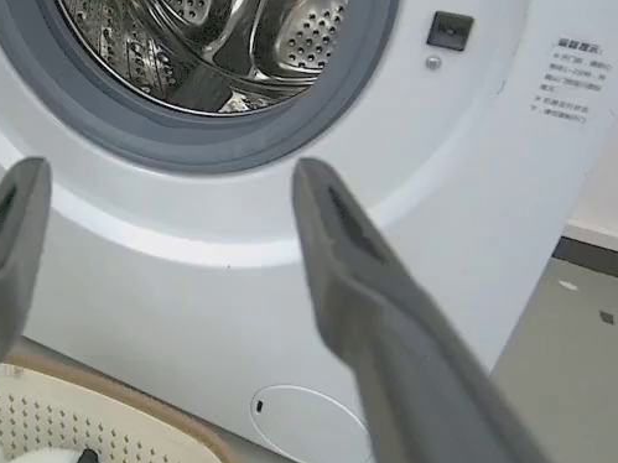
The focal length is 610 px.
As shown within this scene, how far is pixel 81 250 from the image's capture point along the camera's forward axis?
573 millimetres

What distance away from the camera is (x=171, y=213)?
21.01 inches

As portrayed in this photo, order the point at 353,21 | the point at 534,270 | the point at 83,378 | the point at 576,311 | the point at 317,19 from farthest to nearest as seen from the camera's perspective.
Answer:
the point at 576,311 > the point at 317,19 > the point at 83,378 > the point at 534,270 > the point at 353,21

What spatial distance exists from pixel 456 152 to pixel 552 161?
0.055m

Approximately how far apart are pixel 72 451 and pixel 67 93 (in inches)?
12.23

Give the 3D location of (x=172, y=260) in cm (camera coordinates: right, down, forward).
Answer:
(-12.0, 2.7, 54.3)

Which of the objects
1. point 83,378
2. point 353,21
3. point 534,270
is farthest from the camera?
point 83,378

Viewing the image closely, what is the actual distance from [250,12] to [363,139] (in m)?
0.431

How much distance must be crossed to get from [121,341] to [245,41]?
1.431ft

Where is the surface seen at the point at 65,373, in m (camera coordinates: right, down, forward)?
(-0.213, 0.128, 0.527)

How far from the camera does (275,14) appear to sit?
0.794 meters

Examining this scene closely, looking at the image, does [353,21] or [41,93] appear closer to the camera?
[353,21]

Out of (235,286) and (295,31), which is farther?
(295,31)

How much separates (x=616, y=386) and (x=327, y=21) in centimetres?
57.0

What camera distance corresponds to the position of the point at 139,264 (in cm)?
55.9

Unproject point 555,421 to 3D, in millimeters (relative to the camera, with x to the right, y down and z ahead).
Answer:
(273, 213, 811)

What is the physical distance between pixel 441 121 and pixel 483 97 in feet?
0.103

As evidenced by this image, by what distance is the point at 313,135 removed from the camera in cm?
45.3

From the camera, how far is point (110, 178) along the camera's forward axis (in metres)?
0.532

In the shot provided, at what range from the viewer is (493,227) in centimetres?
44.1

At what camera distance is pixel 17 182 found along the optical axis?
96 millimetres

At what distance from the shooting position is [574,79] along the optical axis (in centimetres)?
37.1
